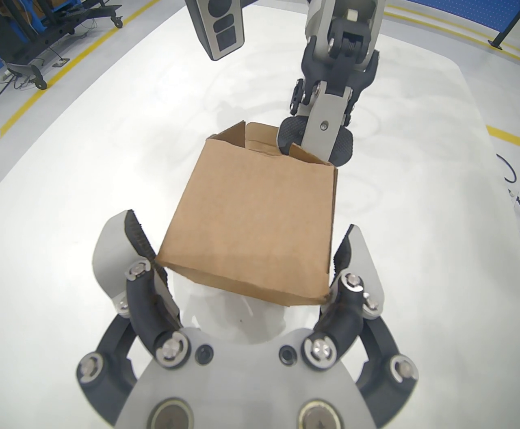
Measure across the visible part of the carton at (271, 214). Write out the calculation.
Real size ≈ 8.3 cm
Edges: (184, 191), (332, 230)
Apparent size = √((332 − 184)² + (230 − 191)²) = 153 px
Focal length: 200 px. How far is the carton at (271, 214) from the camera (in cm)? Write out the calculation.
Distance = focal length × real size ÷ apparent size = 200 × 8.3 ÷ 153 = 10.8 cm
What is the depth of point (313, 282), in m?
0.087
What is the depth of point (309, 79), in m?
0.127
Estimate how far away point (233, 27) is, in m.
0.142
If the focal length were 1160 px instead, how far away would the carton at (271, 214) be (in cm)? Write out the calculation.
Distance = focal length × real size ÷ apparent size = 1160 × 8.3 ÷ 153 = 62.9 cm
